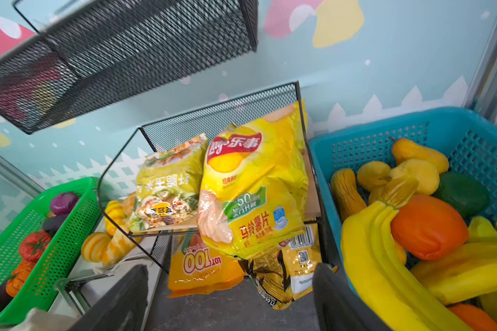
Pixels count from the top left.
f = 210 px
Input: If this photo were printed on thin paper and viewed from the back against a light, which side would the blue basket at pixel [468, 134] be on, left or right?
Output: Left
Input: Moving the blue basket at pixel [468, 134] the least distance sideways to touch a side border, which border, left or right, would it touch?
Output: Right
